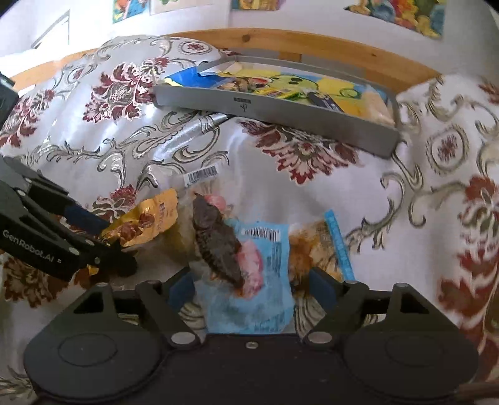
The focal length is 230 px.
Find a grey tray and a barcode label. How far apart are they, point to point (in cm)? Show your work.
Grey tray: at (378, 140), depth ≈ 21.4 cm
Barcode label: at (273, 235), depth ≈ 17.2 cm
Gap across the image ≈ 15.2 cm
Depth gap = 21.4 − 17.2 = 4.2 cm
Distance = √(gap across the image² + depth gap²) = √(15.2² + 4.2²) = 15.8 cm
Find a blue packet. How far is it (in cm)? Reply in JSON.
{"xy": [262, 308], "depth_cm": 13.7}
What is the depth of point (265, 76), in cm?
42.0
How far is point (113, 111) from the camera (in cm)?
31.5
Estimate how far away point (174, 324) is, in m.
0.06
